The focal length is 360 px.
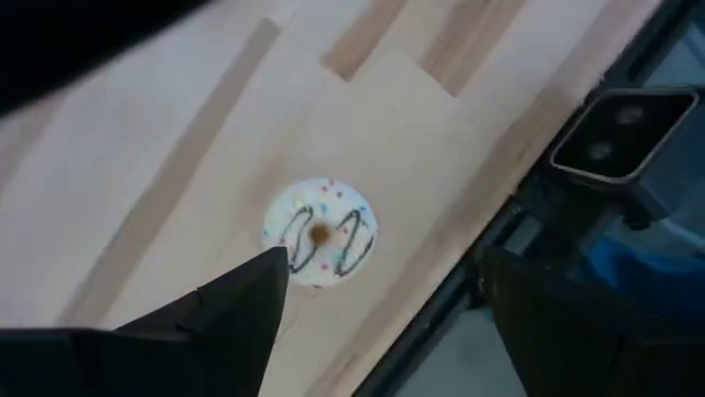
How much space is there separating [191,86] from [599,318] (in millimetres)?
157

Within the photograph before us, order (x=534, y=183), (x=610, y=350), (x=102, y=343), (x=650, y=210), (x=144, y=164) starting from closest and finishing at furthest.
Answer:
(x=102, y=343), (x=610, y=350), (x=650, y=210), (x=144, y=164), (x=534, y=183)

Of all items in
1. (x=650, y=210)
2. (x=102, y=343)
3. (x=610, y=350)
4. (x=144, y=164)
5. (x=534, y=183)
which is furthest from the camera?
(x=534, y=183)

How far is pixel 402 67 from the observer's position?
158mm

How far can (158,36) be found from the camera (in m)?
0.142

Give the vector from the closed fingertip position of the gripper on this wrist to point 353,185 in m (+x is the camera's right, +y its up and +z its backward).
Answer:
(-0.011, 0.027, -0.058)

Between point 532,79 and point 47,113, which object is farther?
point 532,79

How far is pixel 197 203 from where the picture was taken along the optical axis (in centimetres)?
16.0

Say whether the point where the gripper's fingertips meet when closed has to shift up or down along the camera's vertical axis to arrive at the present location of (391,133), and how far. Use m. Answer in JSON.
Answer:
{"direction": "up", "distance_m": 0.050}

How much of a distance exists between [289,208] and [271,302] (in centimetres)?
7.9

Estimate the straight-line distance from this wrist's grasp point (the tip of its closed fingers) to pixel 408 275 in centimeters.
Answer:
7.7

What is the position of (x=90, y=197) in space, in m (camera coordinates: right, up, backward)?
(-0.115, 0.002, -0.153)

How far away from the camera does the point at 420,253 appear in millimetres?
180

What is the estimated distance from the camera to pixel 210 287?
0.076m

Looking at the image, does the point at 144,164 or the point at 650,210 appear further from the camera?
the point at 144,164

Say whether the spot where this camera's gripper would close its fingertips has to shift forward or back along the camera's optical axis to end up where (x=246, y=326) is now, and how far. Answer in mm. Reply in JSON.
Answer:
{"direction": "back", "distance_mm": 34}

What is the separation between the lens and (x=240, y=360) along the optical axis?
73 millimetres

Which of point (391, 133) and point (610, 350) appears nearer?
point (610, 350)

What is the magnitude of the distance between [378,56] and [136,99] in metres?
0.104

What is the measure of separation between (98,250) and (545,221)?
0.692 feet

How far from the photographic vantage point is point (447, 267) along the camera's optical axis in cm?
18.4

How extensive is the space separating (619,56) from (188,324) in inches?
8.32

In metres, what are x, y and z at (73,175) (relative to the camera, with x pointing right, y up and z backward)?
(-0.120, 0.011, -0.150)

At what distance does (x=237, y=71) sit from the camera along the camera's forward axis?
150mm

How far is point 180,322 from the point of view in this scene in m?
0.061

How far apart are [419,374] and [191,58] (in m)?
0.191

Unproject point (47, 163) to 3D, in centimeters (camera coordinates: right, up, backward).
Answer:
(-12.9, 1.6, -14.8)
